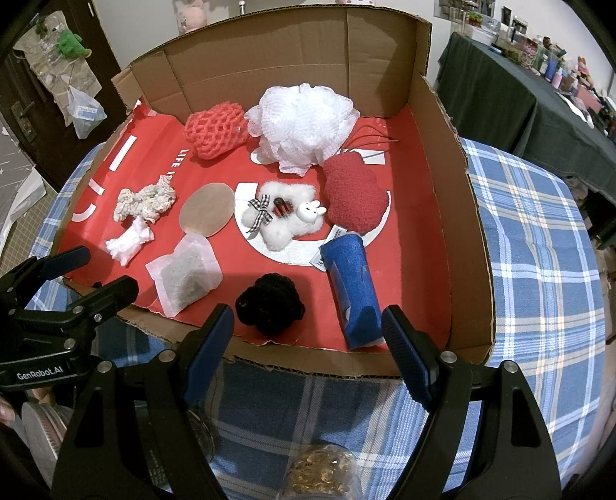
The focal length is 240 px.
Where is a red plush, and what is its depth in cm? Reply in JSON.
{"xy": [354, 194], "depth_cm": 16.3}
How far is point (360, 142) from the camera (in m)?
0.228
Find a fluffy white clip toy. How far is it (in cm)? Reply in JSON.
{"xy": [285, 219], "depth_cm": 17.4}
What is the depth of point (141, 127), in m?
0.242
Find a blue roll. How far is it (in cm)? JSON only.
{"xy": [352, 292], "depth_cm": 14.2}
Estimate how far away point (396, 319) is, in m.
0.093
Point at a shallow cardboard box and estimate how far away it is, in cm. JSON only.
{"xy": [466, 215], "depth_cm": 10.6}
